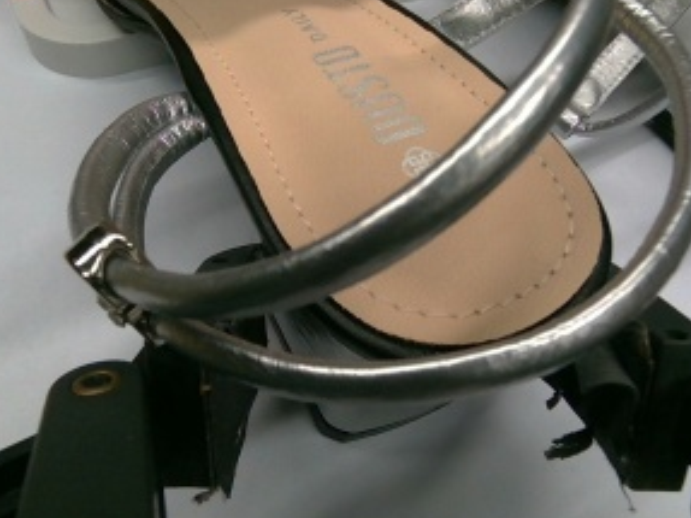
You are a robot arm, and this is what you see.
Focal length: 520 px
[request] How far from the camera would you say the sandal at (381, 152) is, in centimetres? Use a full sentence.
[reply] From where the picture was taken, the sandal at (381, 152) is about 7.8 cm away.
[request] The point at (162, 418) is it farther from camera than the point at (227, 516)? True or false?
[reply] false
[request] Range to the point at (234, 148), in centimetres? Use a full sentence.
[reply] From the lens, the point at (234, 148) is about 8.2 cm away.
[request] What distance is the point at (210, 415) from the camera at, in centimetres? Use a full sentence.
[reply] In this image, the depth of the point at (210, 415) is roughly 6.6 cm.
[request] What distance is the point at (461, 302) from the camera at, in centimetres? Use a full sentence.
[reply] The distance from the camera to the point at (461, 302) comes out to 7.0 cm.
[request] The point at (241, 396) is it farther from camera than the point at (514, 37)? True or false?
[reply] false
